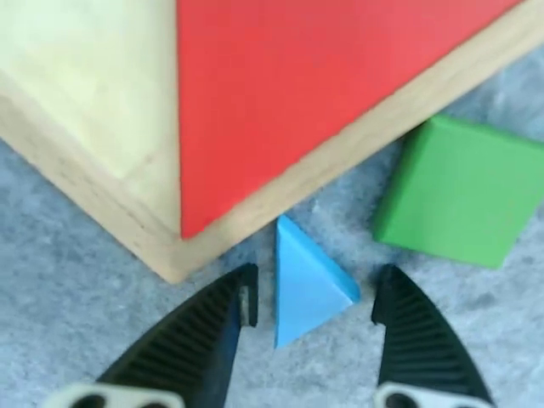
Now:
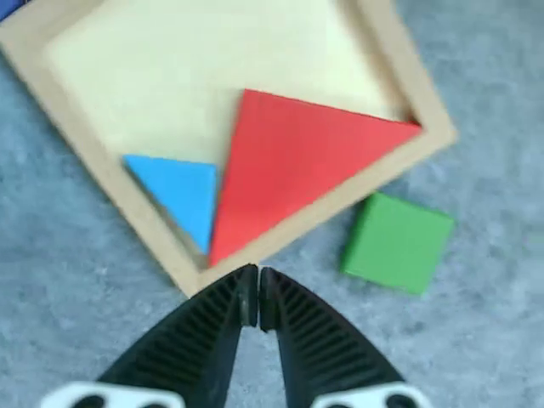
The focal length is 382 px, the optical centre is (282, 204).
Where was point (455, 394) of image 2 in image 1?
[526, 372]
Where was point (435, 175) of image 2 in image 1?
out of view
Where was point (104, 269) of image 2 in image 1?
[52, 238]
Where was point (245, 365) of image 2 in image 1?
[251, 340]
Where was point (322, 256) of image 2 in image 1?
[348, 213]
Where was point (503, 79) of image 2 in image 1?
out of view
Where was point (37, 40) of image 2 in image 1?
out of view
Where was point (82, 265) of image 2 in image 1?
[22, 234]
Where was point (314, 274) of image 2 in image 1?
[336, 237]
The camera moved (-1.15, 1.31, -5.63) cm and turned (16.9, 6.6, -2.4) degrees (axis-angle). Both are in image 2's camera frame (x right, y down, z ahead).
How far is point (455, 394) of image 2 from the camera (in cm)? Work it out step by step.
Match in image 1: (526, 372)
Lens distortion: small
Corrected for the turn = (526, 372) rotated by (-16.9, -6.6, 2.4) degrees = (498, 524)
Parallax in y = 524 − 394 = 130 px
Pixels from centre = 524 − 204 = 320 px
Depth = (focal length × move down − pixels from centre × move ahead) / parallax = (382 × 1.31 − 320 × (-5.63)) / 130 = (500.42 − (-1801.6)) / 130 = 2302.02 / 130 = 17.7 cm
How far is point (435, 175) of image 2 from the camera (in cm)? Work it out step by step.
Match in image 1: out of view, so can't triangulate
Depth by eye ≈ 15.7 cm
